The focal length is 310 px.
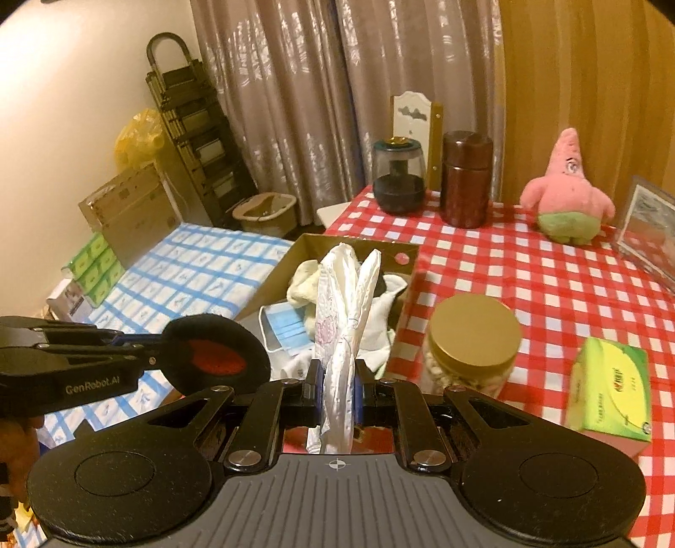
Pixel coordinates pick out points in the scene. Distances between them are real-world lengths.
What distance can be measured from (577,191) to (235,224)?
2034 millimetres

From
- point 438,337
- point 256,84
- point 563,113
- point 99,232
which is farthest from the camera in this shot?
point 256,84

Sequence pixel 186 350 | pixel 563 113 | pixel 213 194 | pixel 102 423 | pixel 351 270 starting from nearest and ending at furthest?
1. pixel 351 270
2. pixel 186 350
3. pixel 563 113
4. pixel 102 423
5. pixel 213 194

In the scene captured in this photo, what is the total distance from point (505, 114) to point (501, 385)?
23.95 inches

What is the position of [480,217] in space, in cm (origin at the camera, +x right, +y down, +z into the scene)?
(31.1, -16.0, 62.0)

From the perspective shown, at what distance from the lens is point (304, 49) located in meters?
1.37

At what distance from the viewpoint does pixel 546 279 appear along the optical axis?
47.7 centimetres

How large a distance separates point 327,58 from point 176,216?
1.19 metres

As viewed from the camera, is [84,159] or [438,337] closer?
[438,337]

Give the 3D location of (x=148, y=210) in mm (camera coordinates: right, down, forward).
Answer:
(-947, -408, 1353)

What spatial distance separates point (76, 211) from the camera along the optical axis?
50.82 inches

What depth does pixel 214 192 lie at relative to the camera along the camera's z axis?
6.781 feet

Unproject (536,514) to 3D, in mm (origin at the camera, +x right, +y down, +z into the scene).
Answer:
(34, 38, 35)

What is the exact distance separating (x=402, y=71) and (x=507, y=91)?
96.8 cm

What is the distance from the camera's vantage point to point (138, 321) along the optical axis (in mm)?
1000

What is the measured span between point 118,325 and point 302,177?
4.875ft

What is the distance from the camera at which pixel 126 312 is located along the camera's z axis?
41.69 inches

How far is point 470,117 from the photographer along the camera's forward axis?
4.107ft

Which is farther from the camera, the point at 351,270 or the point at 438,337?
the point at 438,337

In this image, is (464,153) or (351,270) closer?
(351,270)

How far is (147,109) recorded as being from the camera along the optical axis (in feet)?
4.75

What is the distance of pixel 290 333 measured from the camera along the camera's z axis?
457mm

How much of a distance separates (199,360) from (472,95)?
1.56 meters
